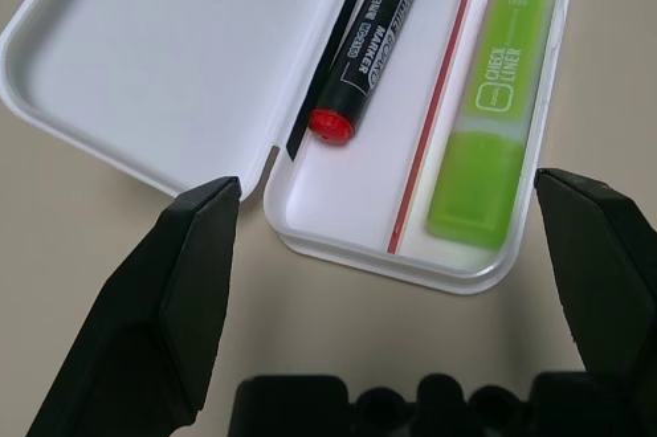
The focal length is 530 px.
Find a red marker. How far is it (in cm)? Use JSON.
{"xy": [376, 23], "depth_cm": 20.6}
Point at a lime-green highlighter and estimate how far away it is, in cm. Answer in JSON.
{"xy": [492, 113], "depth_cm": 18.1}
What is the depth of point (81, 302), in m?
0.191
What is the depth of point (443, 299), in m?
0.166
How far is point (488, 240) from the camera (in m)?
0.165
